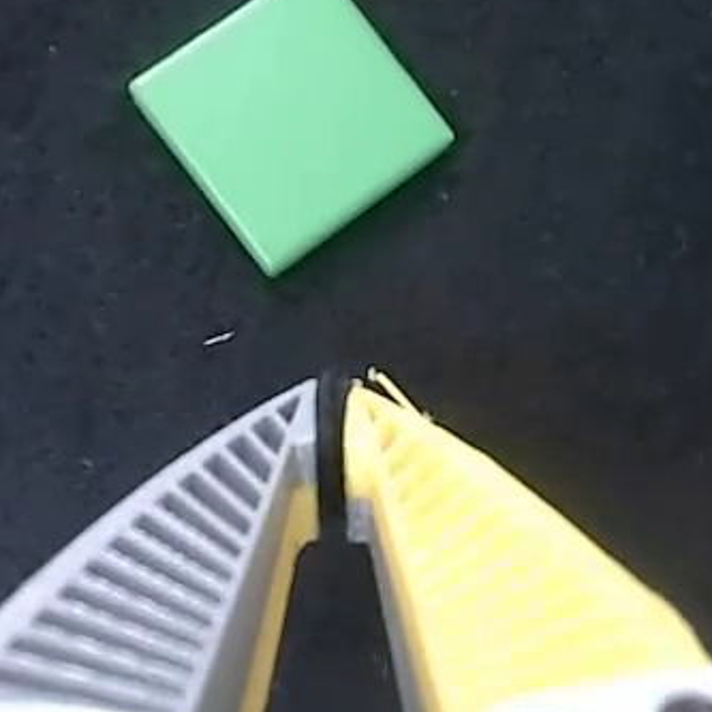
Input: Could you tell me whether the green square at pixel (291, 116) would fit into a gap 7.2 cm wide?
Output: Yep
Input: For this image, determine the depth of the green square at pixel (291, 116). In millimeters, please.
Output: 144 mm
